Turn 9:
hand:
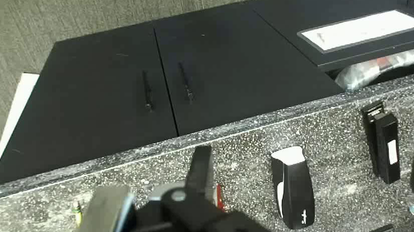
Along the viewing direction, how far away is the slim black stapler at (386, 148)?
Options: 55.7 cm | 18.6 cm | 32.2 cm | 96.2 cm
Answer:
55.7 cm
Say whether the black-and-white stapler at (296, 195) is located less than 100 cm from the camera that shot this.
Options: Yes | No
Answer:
Yes
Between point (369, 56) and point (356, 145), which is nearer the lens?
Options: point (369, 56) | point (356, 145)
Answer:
point (356, 145)
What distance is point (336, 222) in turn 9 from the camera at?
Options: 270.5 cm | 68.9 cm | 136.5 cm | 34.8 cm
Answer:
68.9 cm
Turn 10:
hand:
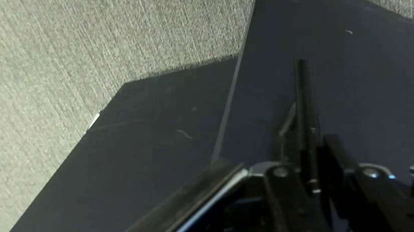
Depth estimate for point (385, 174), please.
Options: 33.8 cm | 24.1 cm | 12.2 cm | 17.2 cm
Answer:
12.2 cm
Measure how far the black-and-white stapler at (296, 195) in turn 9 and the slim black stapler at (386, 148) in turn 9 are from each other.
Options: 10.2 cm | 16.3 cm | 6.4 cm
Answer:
16.3 cm
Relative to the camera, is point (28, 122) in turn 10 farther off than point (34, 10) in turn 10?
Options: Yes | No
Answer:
Yes
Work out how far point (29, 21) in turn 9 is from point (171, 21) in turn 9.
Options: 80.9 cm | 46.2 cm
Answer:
46.2 cm
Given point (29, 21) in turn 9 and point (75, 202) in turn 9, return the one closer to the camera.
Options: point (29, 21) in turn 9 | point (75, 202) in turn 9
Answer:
point (75, 202) in turn 9
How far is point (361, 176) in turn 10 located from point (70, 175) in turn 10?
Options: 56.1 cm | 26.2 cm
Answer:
56.1 cm
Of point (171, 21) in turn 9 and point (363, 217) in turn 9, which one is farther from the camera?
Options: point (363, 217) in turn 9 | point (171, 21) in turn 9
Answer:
point (171, 21) in turn 9
